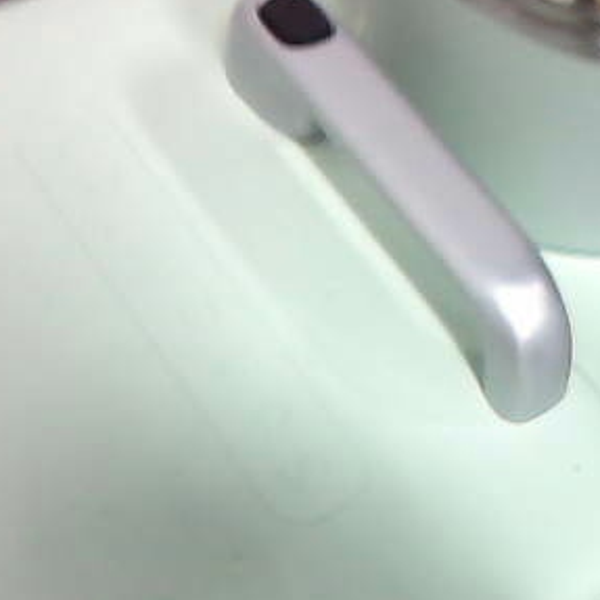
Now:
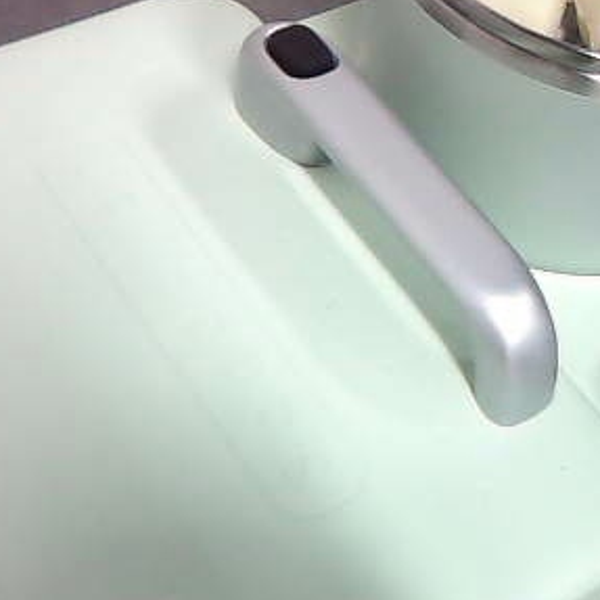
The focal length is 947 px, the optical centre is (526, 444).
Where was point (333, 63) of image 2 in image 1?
[331, 30]
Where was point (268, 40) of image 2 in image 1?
[262, 7]
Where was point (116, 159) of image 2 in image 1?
[100, 135]
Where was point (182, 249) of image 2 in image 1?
[172, 233]
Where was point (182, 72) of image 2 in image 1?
[171, 39]
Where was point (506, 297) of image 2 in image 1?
[517, 288]
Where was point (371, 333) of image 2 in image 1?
[372, 323]
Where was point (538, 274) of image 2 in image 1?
[549, 258]
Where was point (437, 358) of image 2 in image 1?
[443, 350]
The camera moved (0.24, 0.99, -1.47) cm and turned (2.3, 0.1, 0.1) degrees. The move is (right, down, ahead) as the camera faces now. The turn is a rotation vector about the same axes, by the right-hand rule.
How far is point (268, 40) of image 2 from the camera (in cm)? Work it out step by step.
Match in image 1: (262, 7)
Lens distortion: small
Without the rotation = (262, 7) rotated by (-2.3, -0.1, -0.1) degrees = (264, 53)
Parallax in y = 53 - 40 = 13 px
Pixels from centre = 53 - 444 = -391 px
Depth = (focal length × move down - pixels from centre × move ahead) / parallax = (947 × 0.99 - (-391) × (-1.47)) / 13 = (937.53 - 574.77) / 13 = 362.76 / 13 = 27.9 cm
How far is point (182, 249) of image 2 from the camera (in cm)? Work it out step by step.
Match in image 1: (172, 233)
Lens distortion: small
Without the rotation = (172, 233) rotated by (-2.3, -0.1, -0.1) degrees = (173, 273)
Parallax in y = 273 - 249 = 24 px
Pixels from centre = 273 - 444 = -171 px
Depth = (focal length × move down - pixels from centre × move ahead) / parallax = (947 × 0.99 - (-171) × (-1.47)) / 24 = (937.53 - 251.37) / 24 = 686.16 / 24 = 28.6 cm
